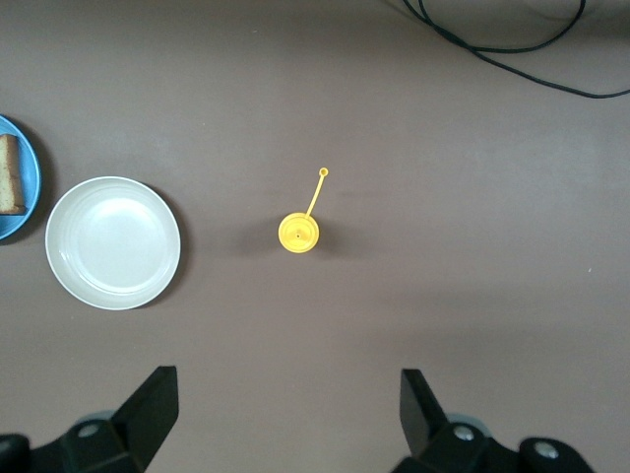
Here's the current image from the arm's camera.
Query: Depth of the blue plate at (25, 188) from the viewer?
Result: 56.8 centimeters
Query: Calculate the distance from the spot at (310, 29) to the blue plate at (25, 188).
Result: 49.2 centimeters
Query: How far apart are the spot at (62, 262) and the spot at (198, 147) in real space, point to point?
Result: 26.7 centimeters
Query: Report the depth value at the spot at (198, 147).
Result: 57.8 centimeters
